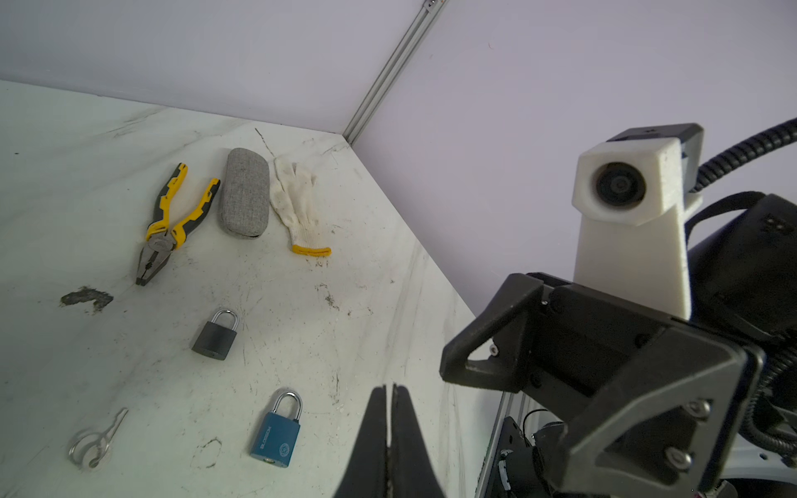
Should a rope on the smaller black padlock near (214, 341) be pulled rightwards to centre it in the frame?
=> Yes.
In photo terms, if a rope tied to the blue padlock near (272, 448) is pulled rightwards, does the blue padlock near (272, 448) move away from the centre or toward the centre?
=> Toward the centre.
